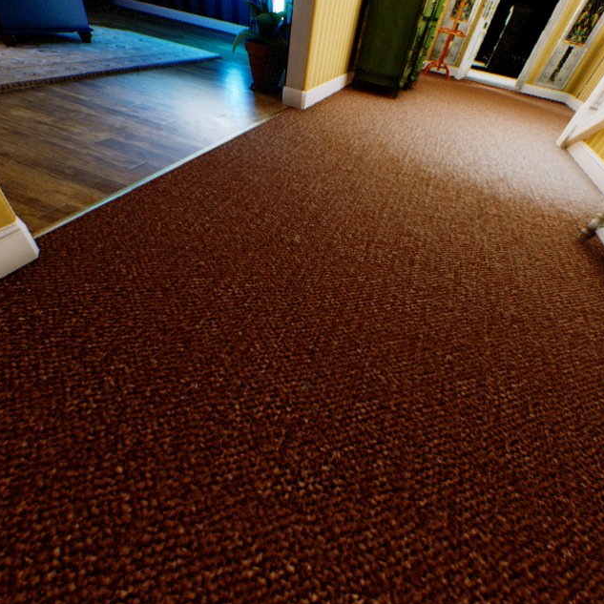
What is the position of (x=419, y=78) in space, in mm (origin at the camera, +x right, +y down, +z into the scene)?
(2370, -4516, 6202)

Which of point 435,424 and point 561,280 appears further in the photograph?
point 561,280

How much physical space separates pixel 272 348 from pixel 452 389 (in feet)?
2.15

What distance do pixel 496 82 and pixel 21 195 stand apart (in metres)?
10.0

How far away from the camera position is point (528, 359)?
1.24 meters

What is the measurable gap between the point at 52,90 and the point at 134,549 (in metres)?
3.52

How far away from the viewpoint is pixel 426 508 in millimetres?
809

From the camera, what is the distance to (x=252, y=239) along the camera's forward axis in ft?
5.01

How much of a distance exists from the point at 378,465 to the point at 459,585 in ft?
0.95

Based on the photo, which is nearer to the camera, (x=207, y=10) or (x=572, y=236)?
(x=572, y=236)

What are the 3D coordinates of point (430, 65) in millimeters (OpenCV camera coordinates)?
(2760, -5077, 6580)

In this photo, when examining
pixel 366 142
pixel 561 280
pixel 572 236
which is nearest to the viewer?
pixel 561 280

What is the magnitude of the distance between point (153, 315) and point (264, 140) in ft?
6.46

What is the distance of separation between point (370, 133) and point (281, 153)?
1.24m

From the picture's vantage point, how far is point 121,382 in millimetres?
922

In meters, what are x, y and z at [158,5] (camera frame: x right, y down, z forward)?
(-3.26, -6.74, 6.93)

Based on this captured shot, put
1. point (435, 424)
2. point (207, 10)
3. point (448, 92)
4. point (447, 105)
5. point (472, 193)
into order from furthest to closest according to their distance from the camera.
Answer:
point (207, 10)
point (448, 92)
point (447, 105)
point (472, 193)
point (435, 424)

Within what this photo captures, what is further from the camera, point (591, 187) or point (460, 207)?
point (591, 187)

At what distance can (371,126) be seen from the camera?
10.7ft

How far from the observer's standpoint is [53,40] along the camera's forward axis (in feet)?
12.1

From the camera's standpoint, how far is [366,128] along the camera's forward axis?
126 inches

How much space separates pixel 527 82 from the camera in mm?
6834

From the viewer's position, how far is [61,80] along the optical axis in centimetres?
274
